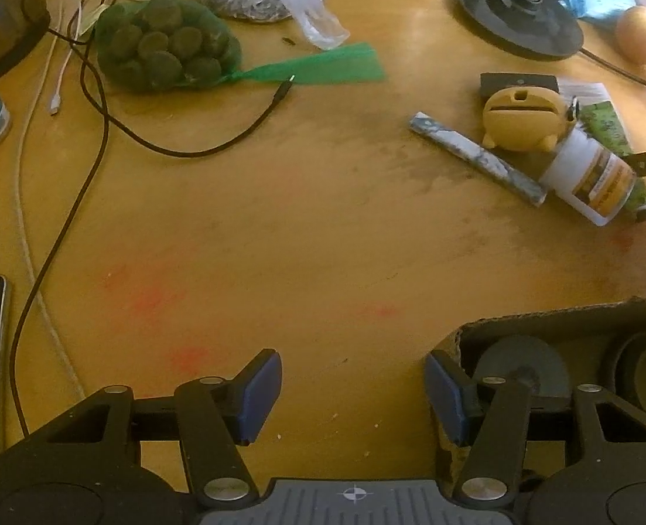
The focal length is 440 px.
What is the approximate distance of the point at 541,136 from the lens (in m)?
0.224

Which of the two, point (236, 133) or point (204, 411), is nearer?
point (204, 411)

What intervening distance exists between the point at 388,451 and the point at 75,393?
0.175 m

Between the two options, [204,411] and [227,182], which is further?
[227,182]

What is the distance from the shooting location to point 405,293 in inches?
9.01

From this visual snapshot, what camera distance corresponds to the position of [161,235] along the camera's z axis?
24.0 centimetres

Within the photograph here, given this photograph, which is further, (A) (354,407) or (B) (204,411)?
(A) (354,407)

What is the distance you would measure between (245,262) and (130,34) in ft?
0.546

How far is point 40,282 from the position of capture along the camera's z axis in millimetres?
228

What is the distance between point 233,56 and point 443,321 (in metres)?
0.208

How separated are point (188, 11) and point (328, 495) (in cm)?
27.6

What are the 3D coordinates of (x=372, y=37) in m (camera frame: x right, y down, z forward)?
(0.034, -0.165, 0.287)

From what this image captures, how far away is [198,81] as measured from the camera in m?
0.253

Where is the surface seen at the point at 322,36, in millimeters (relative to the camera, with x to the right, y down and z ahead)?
(-3, -155, 270)

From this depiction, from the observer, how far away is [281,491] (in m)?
0.062

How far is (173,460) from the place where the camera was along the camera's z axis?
194 millimetres

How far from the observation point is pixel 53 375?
0.213 m

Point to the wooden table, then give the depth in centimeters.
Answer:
(298, 233), 24.1 centimeters
